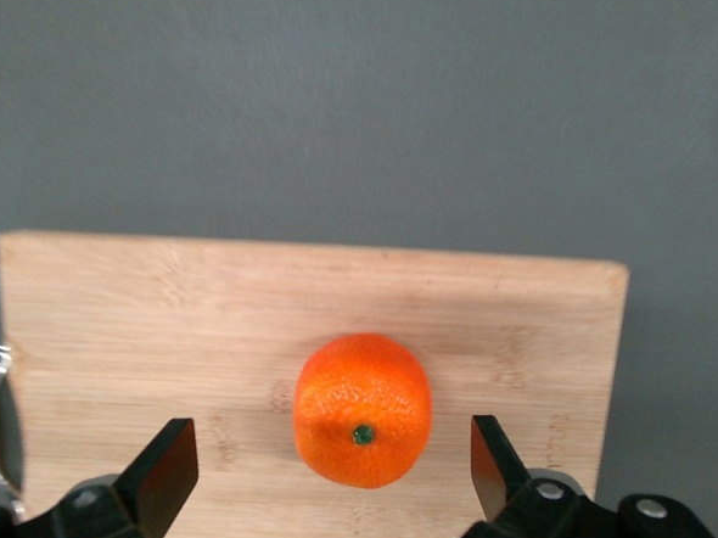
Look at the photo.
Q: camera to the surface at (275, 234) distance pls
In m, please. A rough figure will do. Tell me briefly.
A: Measured from the camera, the surface at (275, 234) is 0.26 m away.
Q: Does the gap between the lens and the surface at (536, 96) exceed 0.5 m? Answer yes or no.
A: no
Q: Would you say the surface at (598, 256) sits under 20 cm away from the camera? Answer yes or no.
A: no
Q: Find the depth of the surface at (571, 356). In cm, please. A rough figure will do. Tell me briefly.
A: Measured from the camera, the surface at (571, 356) is 25 cm away.
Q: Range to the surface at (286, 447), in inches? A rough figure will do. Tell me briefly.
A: In this image, the depth of the surface at (286, 447) is roughly 10 in.
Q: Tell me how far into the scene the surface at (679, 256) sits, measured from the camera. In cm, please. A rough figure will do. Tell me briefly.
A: The range from the camera to the surface at (679, 256) is 26 cm.
